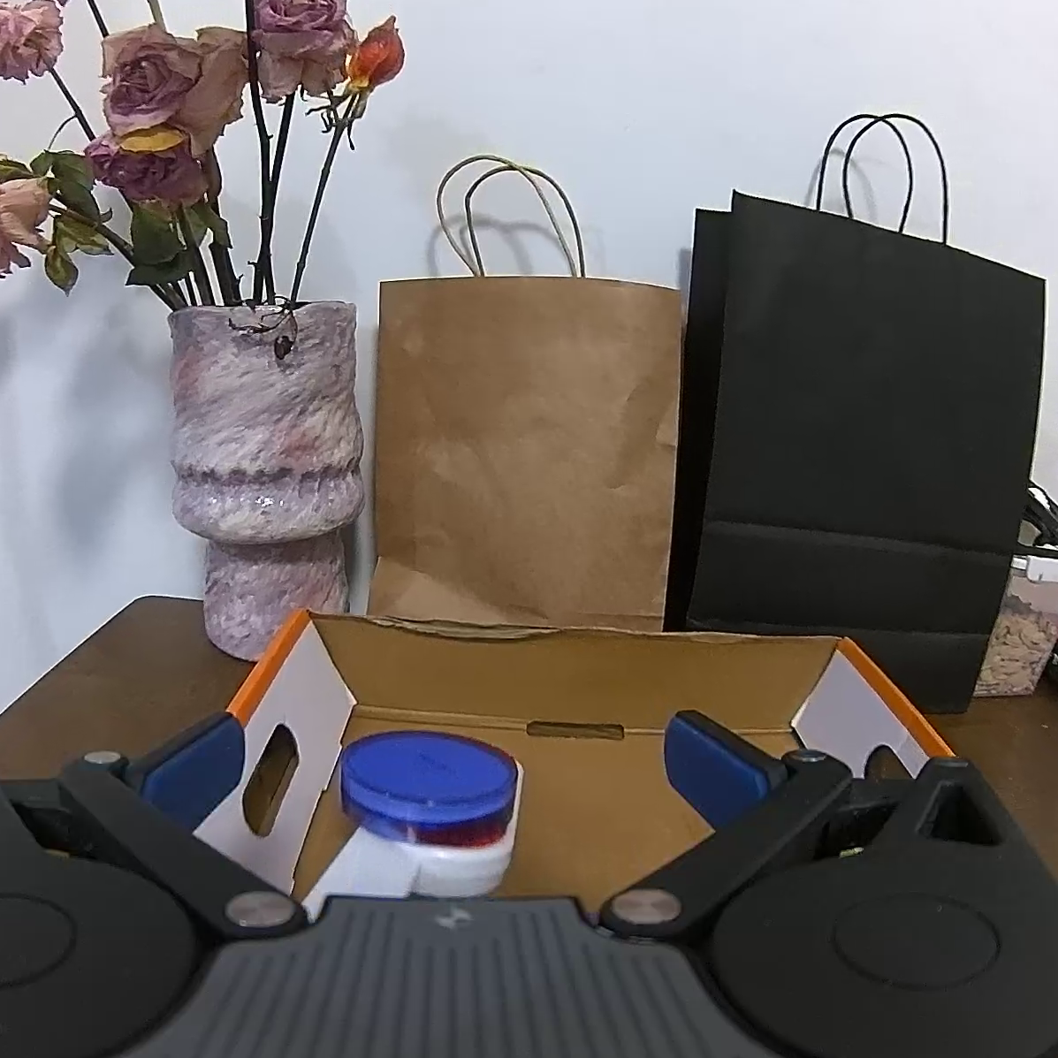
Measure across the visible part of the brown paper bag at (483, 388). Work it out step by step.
Physical size ≈ 20.2 cm
Endpoints: (377, 384), (677, 398)
Size in pixels = √((677 - 377)² + (398 - 384)²) = 300 px
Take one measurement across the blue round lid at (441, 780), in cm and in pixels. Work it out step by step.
Physical size ≈ 6.4 cm
Endpoints: (341, 780), (515, 780)
Size in pixels = 515 - 341 = 174 px
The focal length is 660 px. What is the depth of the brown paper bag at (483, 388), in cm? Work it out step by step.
Distance = focal length · physical size / size in pixels = 660 · 20.2 / 300 = 44.4 cm
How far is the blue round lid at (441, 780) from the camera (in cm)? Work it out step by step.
Distance = focal length · physical size / size in pixels = 660 · 6.4 / 174 = 24.3 cm
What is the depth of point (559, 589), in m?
0.42
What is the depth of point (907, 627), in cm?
37.1
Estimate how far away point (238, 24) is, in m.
0.38
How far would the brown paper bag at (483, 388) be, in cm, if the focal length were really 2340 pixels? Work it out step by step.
Distance = focal length · physical size / size in pixels = 2340 · 20.2 / 300 = 157.6 cm
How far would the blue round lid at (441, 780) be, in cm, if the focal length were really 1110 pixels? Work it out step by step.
Distance = focal length · physical size / size in pixels = 1110 · 6.4 / 174 = 40.8 cm
